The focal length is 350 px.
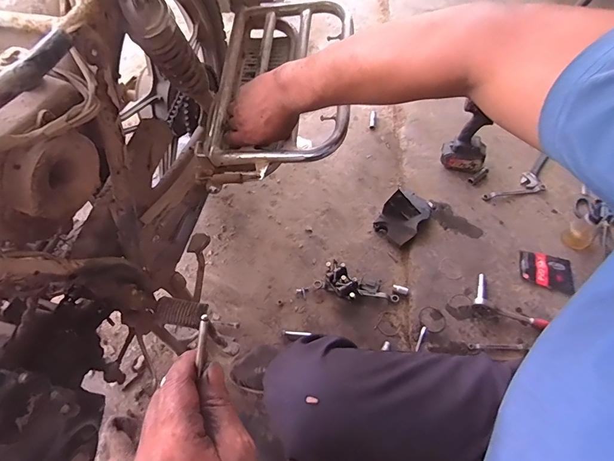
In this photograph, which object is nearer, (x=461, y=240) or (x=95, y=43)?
(x=95, y=43)

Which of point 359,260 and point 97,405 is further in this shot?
point 359,260

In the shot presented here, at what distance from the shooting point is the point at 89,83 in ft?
1.360

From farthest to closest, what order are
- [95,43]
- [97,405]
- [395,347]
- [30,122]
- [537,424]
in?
[395,347] → [97,405] → [95,43] → [30,122] → [537,424]

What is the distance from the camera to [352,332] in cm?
89.7

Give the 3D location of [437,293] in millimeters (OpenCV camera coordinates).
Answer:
(344, 166, 933)

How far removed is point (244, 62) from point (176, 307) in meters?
0.467

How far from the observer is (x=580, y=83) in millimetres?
234

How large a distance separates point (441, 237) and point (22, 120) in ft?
3.130

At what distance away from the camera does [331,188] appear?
1.099 m

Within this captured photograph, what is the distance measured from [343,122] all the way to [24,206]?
1.380ft

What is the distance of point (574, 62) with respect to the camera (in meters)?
0.238

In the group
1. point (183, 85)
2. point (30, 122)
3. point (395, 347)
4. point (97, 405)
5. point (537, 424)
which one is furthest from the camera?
point (395, 347)

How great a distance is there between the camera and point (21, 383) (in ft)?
1.196

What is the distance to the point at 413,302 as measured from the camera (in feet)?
3.048

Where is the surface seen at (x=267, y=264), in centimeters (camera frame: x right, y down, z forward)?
(-11.0, 9.5, 99.9)

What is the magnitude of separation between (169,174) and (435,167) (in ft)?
2.787

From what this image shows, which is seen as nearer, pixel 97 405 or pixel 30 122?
pixel 30 122

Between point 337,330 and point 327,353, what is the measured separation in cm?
52.9

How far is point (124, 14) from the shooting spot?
0.445m

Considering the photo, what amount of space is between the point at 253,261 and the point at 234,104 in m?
0.537

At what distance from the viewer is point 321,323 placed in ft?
2.965

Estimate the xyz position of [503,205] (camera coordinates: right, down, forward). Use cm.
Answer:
(60.4, -7.6, 108.6)
